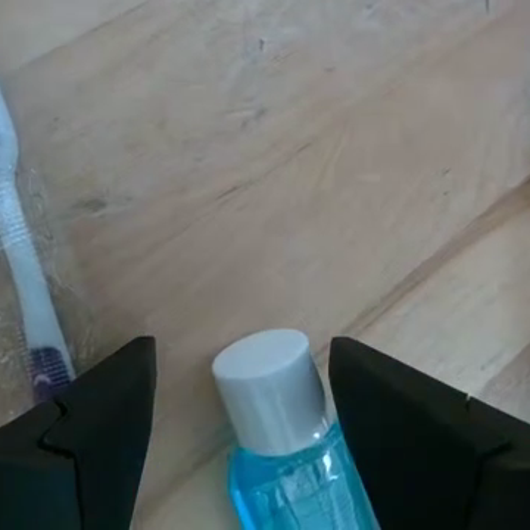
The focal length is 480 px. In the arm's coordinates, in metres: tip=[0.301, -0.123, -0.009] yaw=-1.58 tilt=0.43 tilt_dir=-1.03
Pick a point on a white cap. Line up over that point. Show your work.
White cap: pixel (287, 442)
Going straight down, the gripper lands at: (239, 352)
Offset right in the image ≈ 0.002 m
Offset up in the image ≈ -0.014 m
Image right, in the arm's axes = (cos(yaw), sin(yaw)) = (cos(-1.58), sin(-1.58)) = (-0.009, -1.000)
Image up, in the arm's axes = (-sin(yaw), cos(yaw)) = (1.000, -0.009)
Move = offset right * image right + offset up * image up = 0.002 * (-0.009, -1.000) + (-0.014) * (1.000, -0.009) = (-0.014, -0.002) m
Goal = tip + move = (0.301, -0.123) + (-0.014, -0.002) = (0.287, -0.125) m
Distance to move = sqrt((-0.014)^2 + (-0.002)^2) = 0.014 m
Lined up before moving (within 0.02 m)? 0.014 < 0.02, so yes
